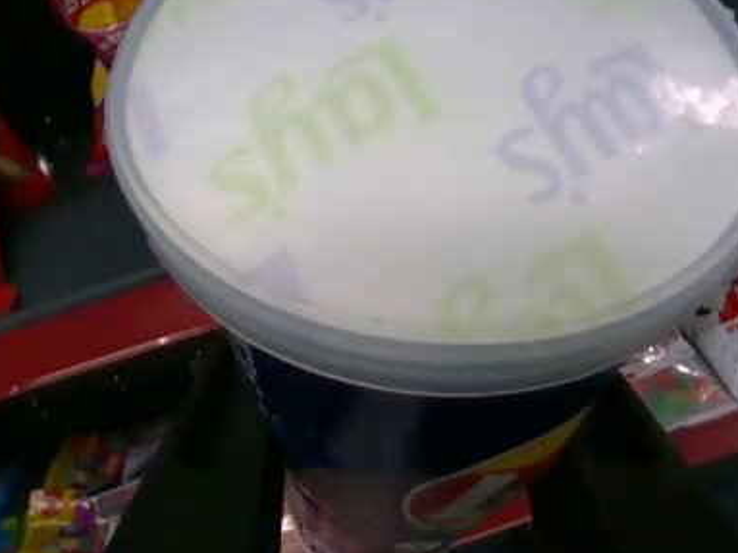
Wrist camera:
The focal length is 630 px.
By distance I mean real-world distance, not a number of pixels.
point (x=12, y=14) → point (x=91, y=216) length ... 21.5 centimetres
line length point (x=18, y=224) to point (x=41, y=315) ... 13.9 centimetres
dist point (x=114, y=210) to point (x=12, y=222) ... 10.2 centimetres
point (x=114, y=210) distance from lens ... 46.6 centimetres
point (x=12, y=222) observed depth ... 49.8 centimetres
point (x=18, y=224) depth (from camera) ... 49.2 centimetres
point (x=12, y=14) camera range ... 53.5 centimetres
